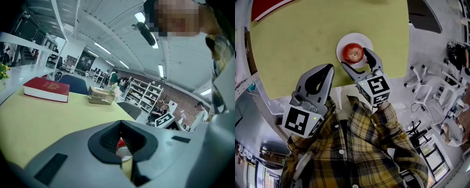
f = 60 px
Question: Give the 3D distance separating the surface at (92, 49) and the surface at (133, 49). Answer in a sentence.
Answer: The surface at (133, 49) lies at a distance from the surface at (92, 49) of about 4.05 meters.

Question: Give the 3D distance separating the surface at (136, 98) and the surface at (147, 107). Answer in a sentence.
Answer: The surface at (147, 107) lies at a distance from the surface at (136, 98) of about 1.23 meters.

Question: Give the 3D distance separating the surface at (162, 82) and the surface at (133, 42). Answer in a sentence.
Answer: The surface at (133, 42) lies at a distance from the surface at (162, 82) of about 3.43 meters.

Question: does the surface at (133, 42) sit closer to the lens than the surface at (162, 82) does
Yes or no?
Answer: yes

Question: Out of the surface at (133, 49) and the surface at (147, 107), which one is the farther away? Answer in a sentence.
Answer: Between the surface at (147, 107) and the surface at (133, 49), the one that lies farther from the camera is the surface at (147, 107).

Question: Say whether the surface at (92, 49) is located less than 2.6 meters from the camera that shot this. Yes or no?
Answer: no

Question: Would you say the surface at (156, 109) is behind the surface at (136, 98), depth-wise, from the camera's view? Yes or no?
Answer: no

